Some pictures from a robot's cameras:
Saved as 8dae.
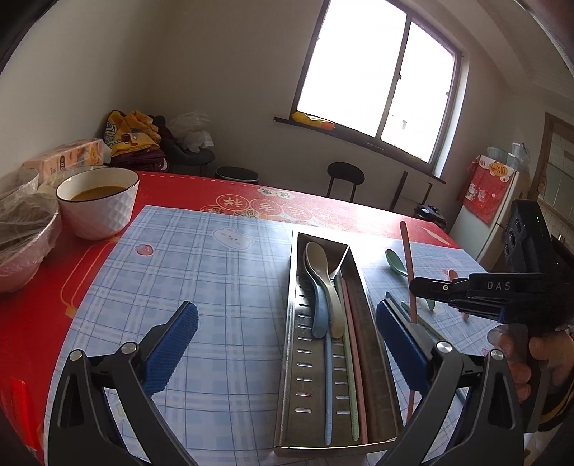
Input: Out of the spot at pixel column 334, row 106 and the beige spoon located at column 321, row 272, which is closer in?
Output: It's the beige spoon located at column 321, row 272.
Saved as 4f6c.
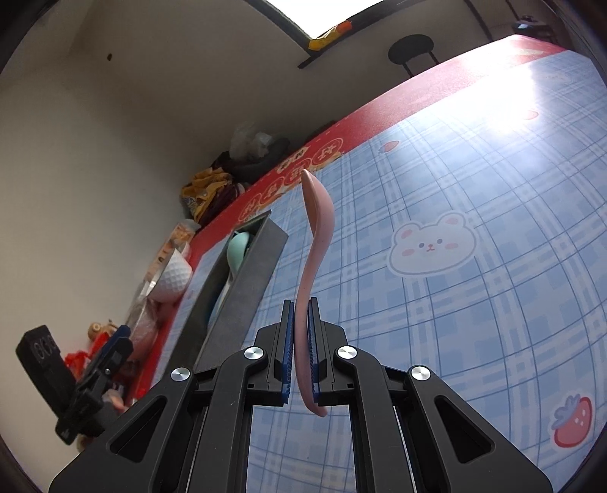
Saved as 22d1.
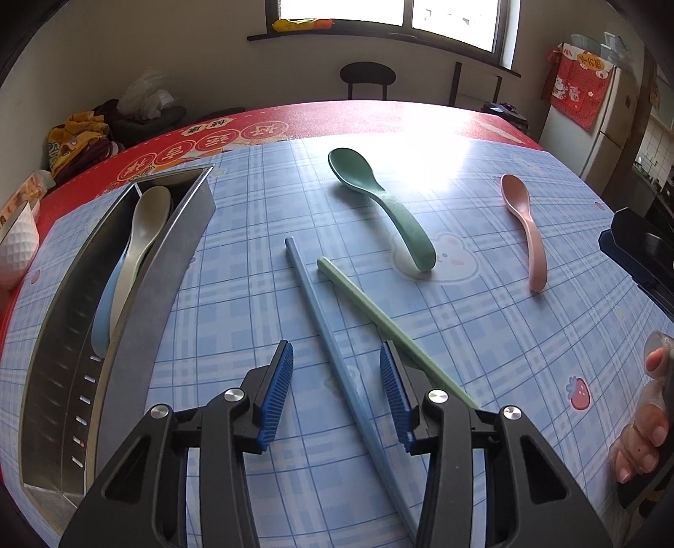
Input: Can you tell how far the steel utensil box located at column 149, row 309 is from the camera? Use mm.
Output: Roughly 116 millimetres from the viewpoint.
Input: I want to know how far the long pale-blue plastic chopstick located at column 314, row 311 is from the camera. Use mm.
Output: The camera is 142 millimetres from the long pale-blue plastic chopstick located at column 314, row 311.
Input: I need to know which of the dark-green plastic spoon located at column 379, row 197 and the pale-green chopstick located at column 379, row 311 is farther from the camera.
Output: Farther: the dark-green plastic spoon
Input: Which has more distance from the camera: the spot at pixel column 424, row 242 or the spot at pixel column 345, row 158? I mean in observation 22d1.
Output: The more distant is the spot at pixel column 345, row 158.
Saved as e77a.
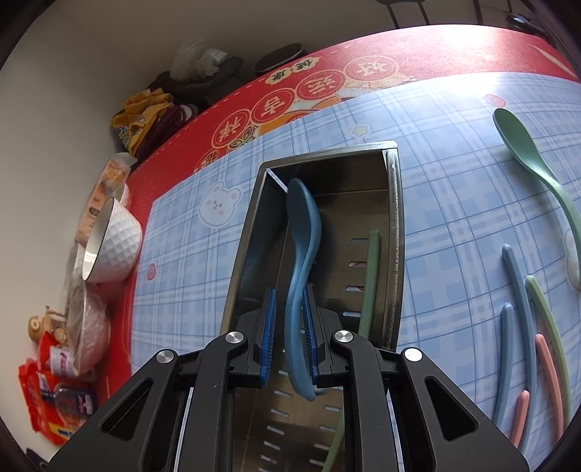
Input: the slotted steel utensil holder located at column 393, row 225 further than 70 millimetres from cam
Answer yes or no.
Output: Yes
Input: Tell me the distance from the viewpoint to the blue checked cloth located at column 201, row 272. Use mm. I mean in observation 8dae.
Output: The blue checked cloth located at column 201, row 272 sits about 256 millimetres away.
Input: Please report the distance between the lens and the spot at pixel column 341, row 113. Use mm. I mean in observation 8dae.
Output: 1300 millimetres or so.
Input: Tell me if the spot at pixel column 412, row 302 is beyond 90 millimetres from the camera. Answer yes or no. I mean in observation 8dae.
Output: Yes
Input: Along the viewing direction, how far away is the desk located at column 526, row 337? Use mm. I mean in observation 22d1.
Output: Somewhere near 132 millimetres.
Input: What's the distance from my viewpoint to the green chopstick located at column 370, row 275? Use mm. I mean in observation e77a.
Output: Depth: 128 millimetres.
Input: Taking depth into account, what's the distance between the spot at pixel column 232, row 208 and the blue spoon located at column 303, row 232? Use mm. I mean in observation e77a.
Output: I'd say 103 millimetres.
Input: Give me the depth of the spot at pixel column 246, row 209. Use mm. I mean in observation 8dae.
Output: Roughly 442 millimetres from the viewpoint.
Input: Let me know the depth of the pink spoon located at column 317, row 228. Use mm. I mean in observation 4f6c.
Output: It's about 122 millimetres away.
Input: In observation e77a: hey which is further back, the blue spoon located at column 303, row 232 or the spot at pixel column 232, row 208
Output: The spot at pixel column 232, row 208, by depth.
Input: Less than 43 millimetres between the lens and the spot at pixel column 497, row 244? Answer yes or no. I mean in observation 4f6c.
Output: No
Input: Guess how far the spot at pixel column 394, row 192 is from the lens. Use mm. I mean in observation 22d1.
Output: That's 219 millimetres.
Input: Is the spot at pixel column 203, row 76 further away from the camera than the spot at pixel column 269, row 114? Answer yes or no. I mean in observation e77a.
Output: Yes
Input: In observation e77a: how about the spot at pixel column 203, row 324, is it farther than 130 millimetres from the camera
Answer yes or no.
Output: Yes
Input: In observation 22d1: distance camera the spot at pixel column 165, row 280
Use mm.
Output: It's roughly 133 millimetres from the lens.
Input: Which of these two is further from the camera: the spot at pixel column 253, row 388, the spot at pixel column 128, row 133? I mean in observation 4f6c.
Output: I think the spot at pixel column 128, row 133.
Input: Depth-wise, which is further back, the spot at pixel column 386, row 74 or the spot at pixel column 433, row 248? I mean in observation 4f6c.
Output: My answer is the spot at pixel column 386, row 74.
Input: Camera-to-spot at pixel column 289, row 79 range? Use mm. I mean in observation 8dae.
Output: Around 1012 millimetres.
